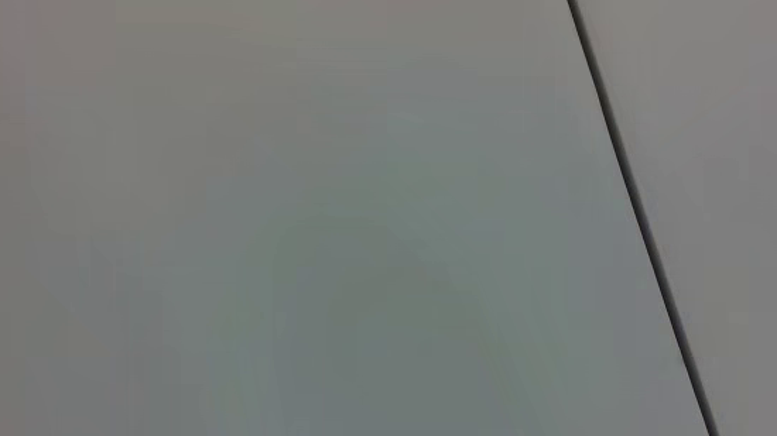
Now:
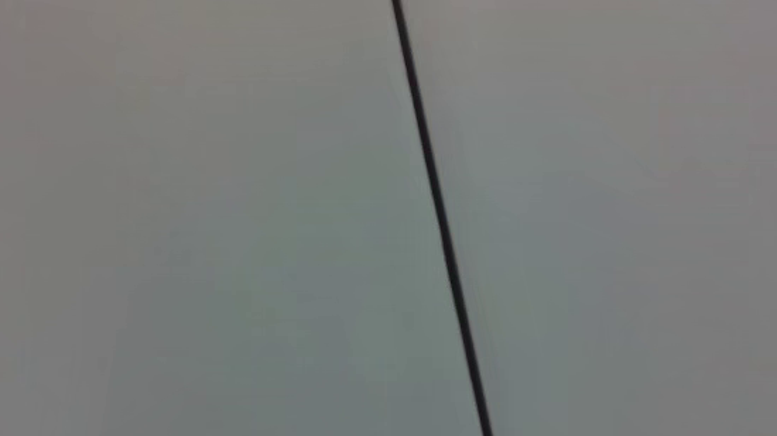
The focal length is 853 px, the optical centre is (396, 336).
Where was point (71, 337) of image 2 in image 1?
[293, 228]
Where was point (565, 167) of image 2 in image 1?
[710, 33]
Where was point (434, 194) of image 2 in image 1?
[592, 71]
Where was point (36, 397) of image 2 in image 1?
[270, 280]
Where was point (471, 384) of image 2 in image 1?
[642, 235]
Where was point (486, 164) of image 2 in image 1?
[637, 39]
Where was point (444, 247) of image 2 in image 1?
[606, 117]
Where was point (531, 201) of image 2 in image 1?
[682, 67]
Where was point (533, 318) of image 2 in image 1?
[693, 170]
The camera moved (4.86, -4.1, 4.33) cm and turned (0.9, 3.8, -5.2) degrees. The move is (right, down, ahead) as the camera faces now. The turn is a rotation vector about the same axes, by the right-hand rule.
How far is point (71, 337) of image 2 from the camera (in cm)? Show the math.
Same point in image 1: (293, 228)
Lens distortion: small
Corrected for the turn = (293, 228) rotated by (-0.9, -3.8, 5.2) degrees = (245, 229)
Disparity in x = 245 - 71 = 174 px
Pixels from centre = 245 - 396 = -151 px
Depth = (focal length · move right - pixels from centre · move ahead) / disparity = (853 · 4.86 - (-151) · 4.33) / 174 = (4145.58 - (-653.83)) / 174 = 4799.41 / 174 = 27.6 cm
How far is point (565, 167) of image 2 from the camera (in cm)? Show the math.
Same point in image 1: (710, 33)
Lens distortion: small
Corrected for the turn = (710, 33) rotated by (-0.9, -3.8, 5.2) degrees = (670, 81)
Disparity in x = 670 - 565 = 105 px
Pixels from centre = 670 - 396 = 274 px
Depth = (focal length · move right - pixels from centre · move ahead) / disparity = (853 · 4.86 - 274 · 4.33) / 105 = (4145.58 - 1186.42) / 105 = 2959.16 / 105 = 28.2 cm
